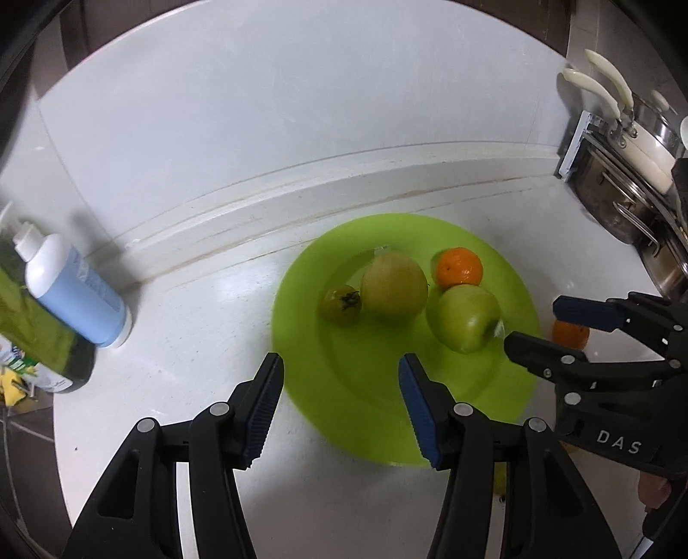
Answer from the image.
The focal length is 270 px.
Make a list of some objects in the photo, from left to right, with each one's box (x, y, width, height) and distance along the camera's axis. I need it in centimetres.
- green plate: [272, 214, 268, 251]; 17.6 cm
- green tomato: [318, 285, 44, 41]; 18.6 cm
- green apple: [360, 252, 68, 69]; 18.1 cm
- green apple: [427, 284, 74, 69]; 16.0 cm

